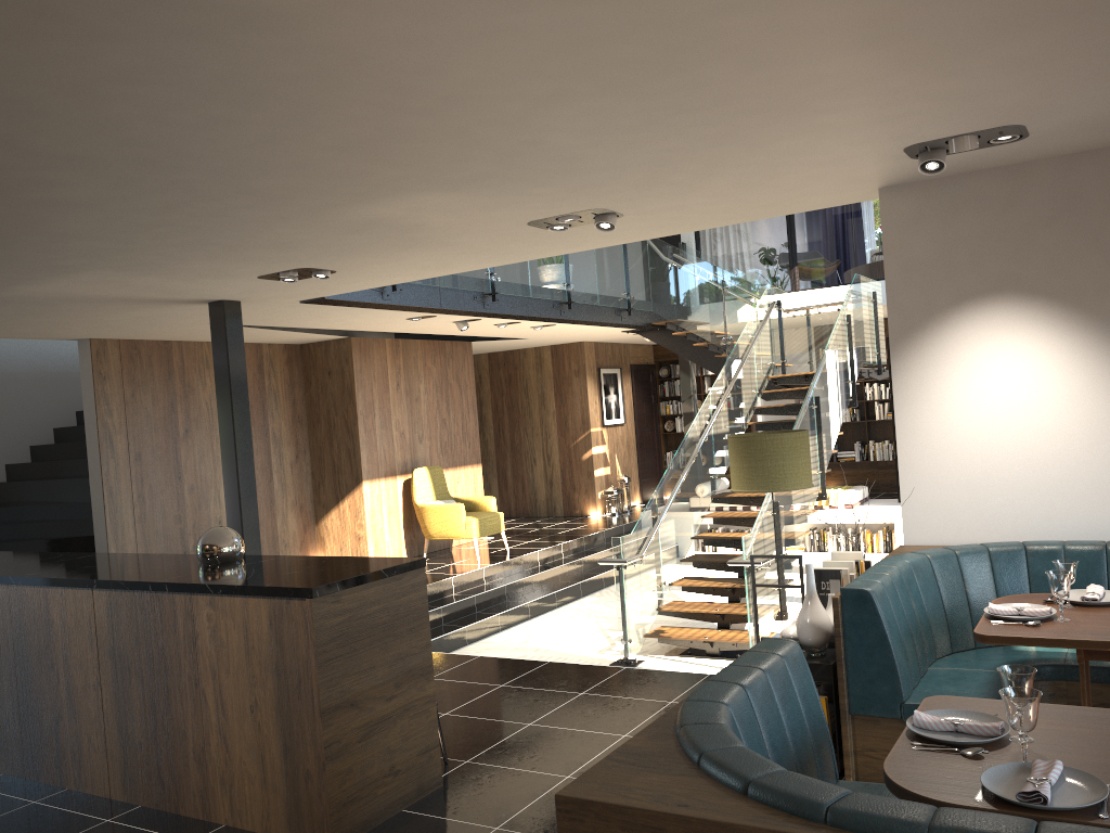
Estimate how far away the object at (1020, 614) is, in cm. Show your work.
Edges: (984, 611), (1056, 612)
Physical span ≈ 29.6 cm
Apparent span = √((1056 - 984)² + (612 - 611)²) = 72 px
Focal length ≈ 960 px
Depth = focal length × physical span / apparent span = 960 × 29.6 / 72 = 394.7 cm
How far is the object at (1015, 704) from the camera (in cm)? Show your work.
Edges: (1001, 664), (1022, 744)
Physical span ≈ 22.2 cm
Apparent span = √((1022 - 1001)² + (744 - 664)²) = 83 px
Depth = focal length × physical span / apparent span = 960 × 22.2 / 83 = 256.8 cm
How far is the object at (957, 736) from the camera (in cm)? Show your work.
Edges: (906, 720), (1009, 733)
Physical span ≈ 28.9 cm
Apparent span = √((1009 - 906)² + (733 - 720)²) = 104 px
Depth = focal length × physical span / apparent span = 960 × 28.9 / 104 = 266.8 cm
